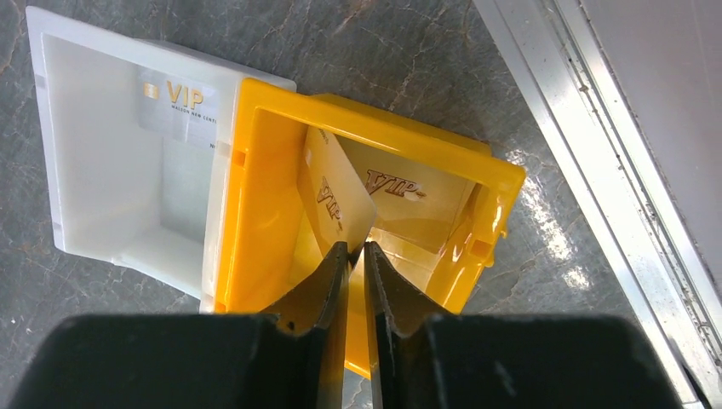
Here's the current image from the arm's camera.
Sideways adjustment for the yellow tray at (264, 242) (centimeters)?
Around 5.2 cm left.
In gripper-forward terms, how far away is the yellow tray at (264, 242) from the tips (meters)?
0.034 m.
